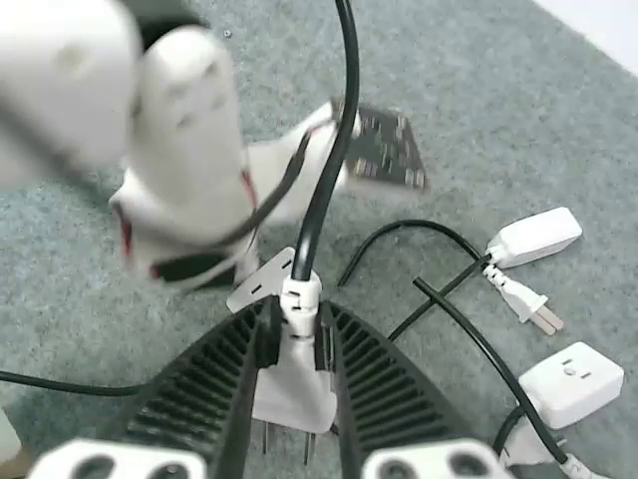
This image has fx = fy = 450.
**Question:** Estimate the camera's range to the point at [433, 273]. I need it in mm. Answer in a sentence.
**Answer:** It's roughly 290 mm from the lens.

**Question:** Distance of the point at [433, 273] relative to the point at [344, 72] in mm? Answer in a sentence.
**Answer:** It comes to 174 mm.

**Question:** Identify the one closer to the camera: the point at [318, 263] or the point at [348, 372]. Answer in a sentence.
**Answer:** The point at [348, 372] is closer.

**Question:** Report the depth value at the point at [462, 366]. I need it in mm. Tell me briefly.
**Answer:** Roughly 267 mm from the viewpoint.

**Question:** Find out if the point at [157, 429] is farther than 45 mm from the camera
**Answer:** Yes

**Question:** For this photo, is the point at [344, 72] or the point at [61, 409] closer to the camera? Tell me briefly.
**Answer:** Going with the point at [61, 409].

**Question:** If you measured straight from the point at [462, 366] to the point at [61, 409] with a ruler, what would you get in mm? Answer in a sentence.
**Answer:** The distance is about 222 mm.

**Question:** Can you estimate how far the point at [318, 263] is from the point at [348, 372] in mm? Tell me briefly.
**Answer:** Just about 185 mm.

